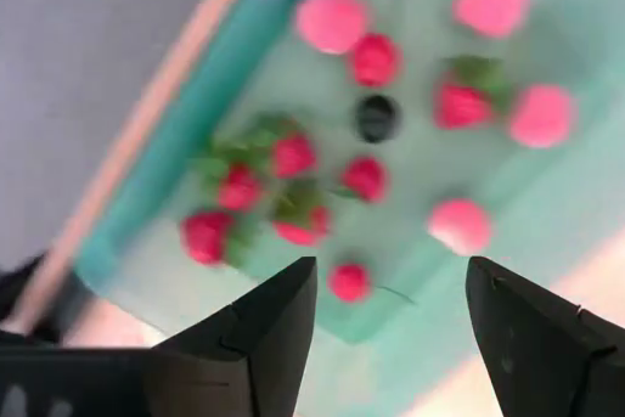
> Along the gripper's pointing direction, how far is the fingertip plane from the strawberry at [364, 178] in metres? Reply in plain English.
Around 0.124 m to go.
> Work out how far left or right the strawberry at [364, 178] is from the claw. [metres] Reply in plain English.
Probably 0.007 m to the left.
